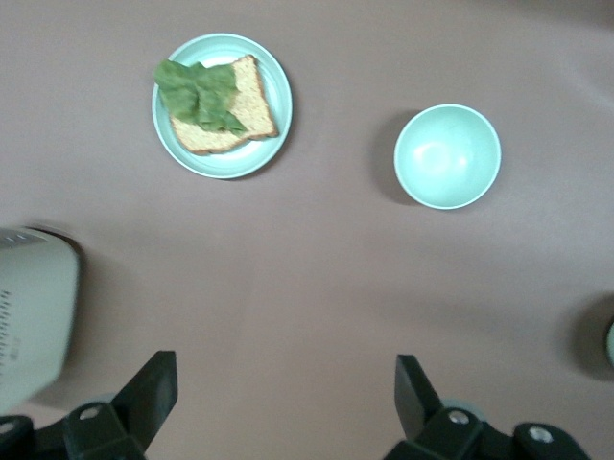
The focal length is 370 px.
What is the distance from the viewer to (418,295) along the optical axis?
55.8 centimetres

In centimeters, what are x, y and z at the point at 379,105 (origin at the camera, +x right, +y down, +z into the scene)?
(10.0, -18.4, 53.2)

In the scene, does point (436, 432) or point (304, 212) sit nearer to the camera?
point (436, 432)

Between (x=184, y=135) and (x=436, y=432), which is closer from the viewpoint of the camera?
(x=436, y=432)

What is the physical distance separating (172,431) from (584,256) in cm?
69.7

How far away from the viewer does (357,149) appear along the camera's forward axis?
1.773 feet

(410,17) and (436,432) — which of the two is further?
(410,17)

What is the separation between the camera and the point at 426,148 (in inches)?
20.79

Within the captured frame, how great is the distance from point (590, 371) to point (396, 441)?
0.310m

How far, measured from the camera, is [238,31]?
533 millimetres

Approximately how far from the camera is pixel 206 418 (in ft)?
1.975

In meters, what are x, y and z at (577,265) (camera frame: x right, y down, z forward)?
(0.390, 0.047, 0.538)

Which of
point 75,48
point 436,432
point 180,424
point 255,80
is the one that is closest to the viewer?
point 436,432

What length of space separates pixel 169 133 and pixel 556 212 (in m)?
0.572

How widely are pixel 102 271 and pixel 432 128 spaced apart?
545 mm

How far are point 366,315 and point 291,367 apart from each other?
144 mm

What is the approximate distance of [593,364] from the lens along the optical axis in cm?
55.2

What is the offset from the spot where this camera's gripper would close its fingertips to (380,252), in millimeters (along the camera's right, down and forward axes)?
(115, -35, 390)

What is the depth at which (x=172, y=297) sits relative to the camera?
0.584m

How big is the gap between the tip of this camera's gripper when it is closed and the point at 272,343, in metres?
0.433

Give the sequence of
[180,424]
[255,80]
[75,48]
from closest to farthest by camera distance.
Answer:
[255,80] → [75,48] → [180,424]

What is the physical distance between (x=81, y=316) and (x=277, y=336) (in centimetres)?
32.2

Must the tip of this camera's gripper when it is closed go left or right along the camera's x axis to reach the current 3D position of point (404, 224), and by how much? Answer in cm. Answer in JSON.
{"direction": "right", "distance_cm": 14.9}

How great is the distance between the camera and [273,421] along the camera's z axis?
59.4 centimetres

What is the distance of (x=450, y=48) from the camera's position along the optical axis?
518 millimetres

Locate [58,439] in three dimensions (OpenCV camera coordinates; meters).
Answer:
(-0.069, 0.056, 0.101)

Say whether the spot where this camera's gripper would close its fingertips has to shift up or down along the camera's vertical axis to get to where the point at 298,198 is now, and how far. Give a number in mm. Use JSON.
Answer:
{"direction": "up", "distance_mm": 115}
